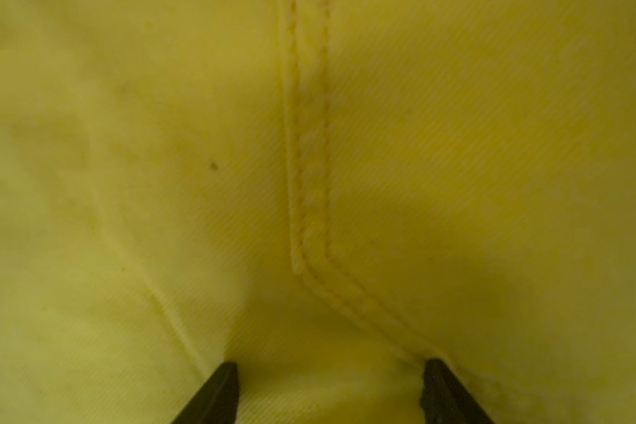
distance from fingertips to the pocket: 88 millimetres
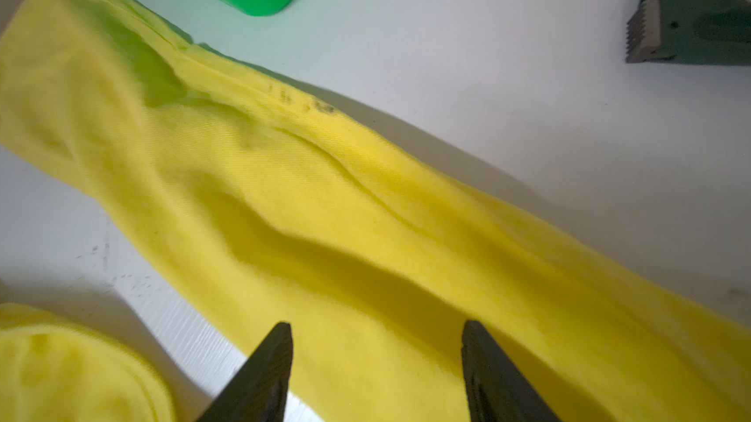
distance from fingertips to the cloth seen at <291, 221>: 122 millimetres
